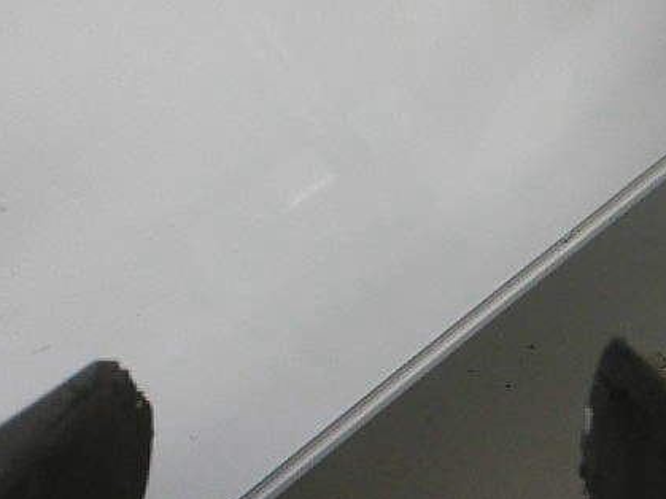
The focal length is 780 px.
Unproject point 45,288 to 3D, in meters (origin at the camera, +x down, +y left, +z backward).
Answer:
(0.017, 0.122, -0.340)

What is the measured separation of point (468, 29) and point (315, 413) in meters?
0.23

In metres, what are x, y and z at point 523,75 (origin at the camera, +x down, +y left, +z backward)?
(-0.092, -0.101, -0.407)

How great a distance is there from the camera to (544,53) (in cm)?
40.6

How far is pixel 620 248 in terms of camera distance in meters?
1.15

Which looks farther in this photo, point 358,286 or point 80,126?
point 358,286

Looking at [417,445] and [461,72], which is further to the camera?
[417,445]

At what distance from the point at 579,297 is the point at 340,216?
824mm

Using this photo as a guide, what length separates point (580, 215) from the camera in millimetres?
479

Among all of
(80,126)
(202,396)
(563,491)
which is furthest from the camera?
(563,491)

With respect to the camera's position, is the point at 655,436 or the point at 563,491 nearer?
the point at 655,436

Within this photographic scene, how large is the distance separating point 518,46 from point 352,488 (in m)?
0.82

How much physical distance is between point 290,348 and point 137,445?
12.12 inches

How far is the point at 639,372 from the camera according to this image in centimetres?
9.9

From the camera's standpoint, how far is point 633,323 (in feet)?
3.64

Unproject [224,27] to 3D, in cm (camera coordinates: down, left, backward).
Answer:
(-9.2, 4.5, -32.6)

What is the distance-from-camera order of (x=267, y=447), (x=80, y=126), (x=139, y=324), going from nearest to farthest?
(x=80, y=126) → (x=139, y=324) → (x=267, y=447)

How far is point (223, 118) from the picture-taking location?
0.34 m

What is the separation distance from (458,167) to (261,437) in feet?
0.60

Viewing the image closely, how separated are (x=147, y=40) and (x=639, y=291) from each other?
973 millimetres

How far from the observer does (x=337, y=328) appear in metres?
0.43

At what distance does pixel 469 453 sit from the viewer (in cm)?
107.9

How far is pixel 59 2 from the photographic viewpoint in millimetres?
293
